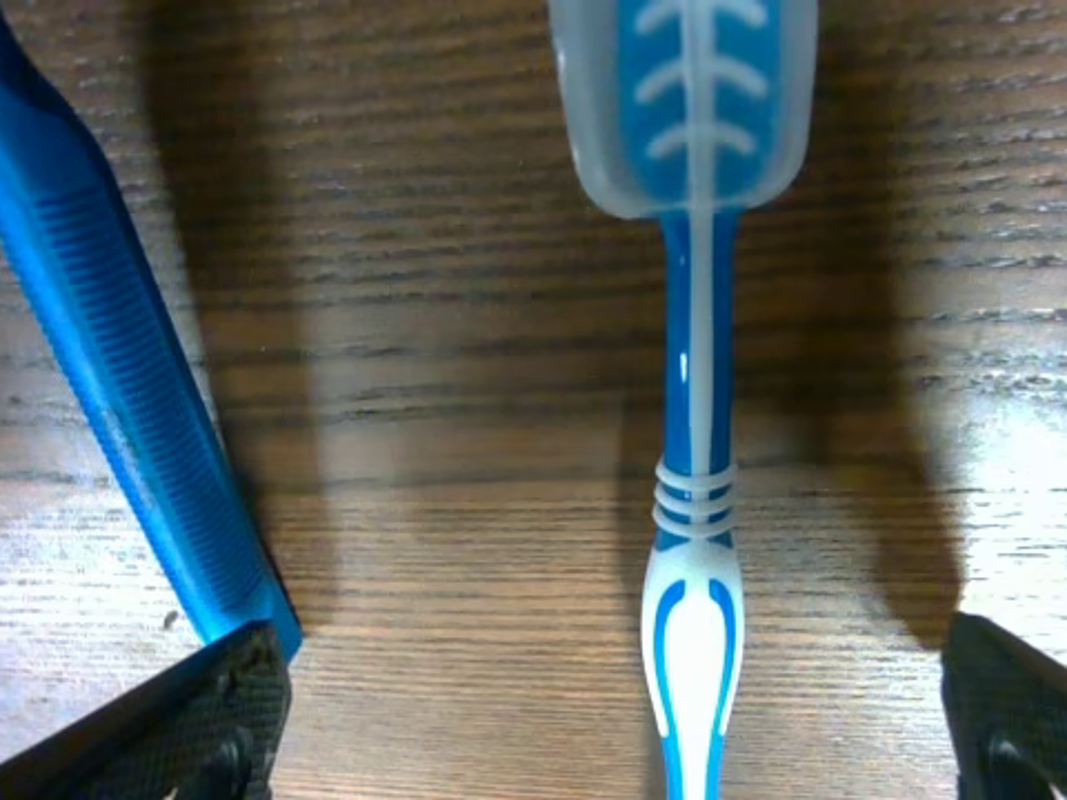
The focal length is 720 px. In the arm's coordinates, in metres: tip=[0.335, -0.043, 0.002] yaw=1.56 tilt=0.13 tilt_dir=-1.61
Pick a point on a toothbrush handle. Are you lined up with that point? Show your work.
Toothbrush handle: pixel (21, 143)
Where the gripper would land: (606, 599)
Error right in the picture ≈ -0.056 m
Error up in the picture ≈ 0.064 m
Picture right, in the arm's axes = (cos(yaw), sin(yaw)) = (cos(1.56), sin(1.56)) = (0.011, 1.000)
Picture up, in the arm's axes = (-sin(yaw), cos(yaw)) = (-1.000, 0.011)
Move = error right × picture right + error up × picture up = -0.056 × (0.011, 1.000) + 0.064 × (-1.000, 0.011) = (-0.065, -0.055) m
Target = tip + move = (0.335, -0.043) + (-0.065, -0.055) = (0.270, -0.098) m
Distance to move = √((-0.065)² + (-0.055)²) = 0.085 m
Lined up (within 0.02 m)? 0.085 ≥ 0.02, so no
